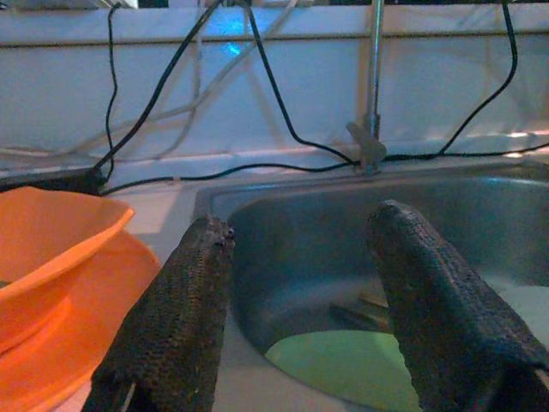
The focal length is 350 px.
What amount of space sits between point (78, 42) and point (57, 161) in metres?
0.163

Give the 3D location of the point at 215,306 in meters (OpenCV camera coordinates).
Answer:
(-0.014, 0.022, 0.075)

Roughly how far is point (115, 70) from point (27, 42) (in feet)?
0.336

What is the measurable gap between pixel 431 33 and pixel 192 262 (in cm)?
56.3

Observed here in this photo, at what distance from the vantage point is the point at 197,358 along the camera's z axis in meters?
0.064

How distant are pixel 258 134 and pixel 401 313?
0.471 meters

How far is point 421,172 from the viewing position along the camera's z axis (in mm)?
521

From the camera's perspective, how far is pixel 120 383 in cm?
5.4

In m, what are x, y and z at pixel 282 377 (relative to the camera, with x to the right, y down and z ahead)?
(0.002, 0.085, 0.172)

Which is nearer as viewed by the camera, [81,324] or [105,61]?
[81,324]

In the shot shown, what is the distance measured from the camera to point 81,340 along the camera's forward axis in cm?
19.6

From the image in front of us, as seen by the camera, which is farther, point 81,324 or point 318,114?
point 318,114

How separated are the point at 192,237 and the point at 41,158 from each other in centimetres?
50.5

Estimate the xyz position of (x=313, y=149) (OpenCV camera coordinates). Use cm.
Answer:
(5.5, -8.9, 54.1)

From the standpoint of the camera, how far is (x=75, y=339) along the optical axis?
0.646ft

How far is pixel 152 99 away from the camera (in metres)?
0.420

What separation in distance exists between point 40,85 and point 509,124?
0.734 m

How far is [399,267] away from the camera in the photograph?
0.275 feet

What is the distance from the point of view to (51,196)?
10.61 inches

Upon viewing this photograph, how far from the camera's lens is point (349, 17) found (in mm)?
475
